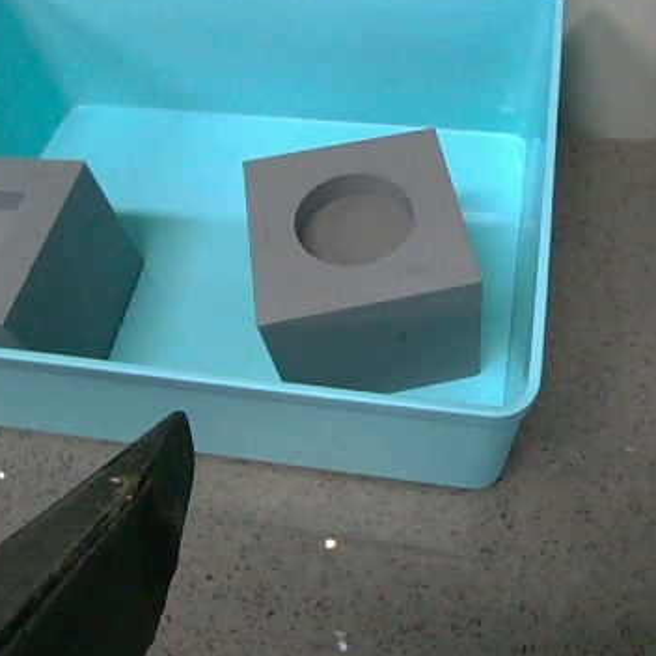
Which way should the gripper move sideways to bump into the square-recess cube at pixel (4, 252), left or right, from the camera's view?
Answer: left
In which direction, left or right, would the box at pixel (163, 75) travel across the frame if it were taken away from the middle?
Answer: left
Is it false that the box at pixel (163, 75) sits right of the photo's centre?
Answer: yes
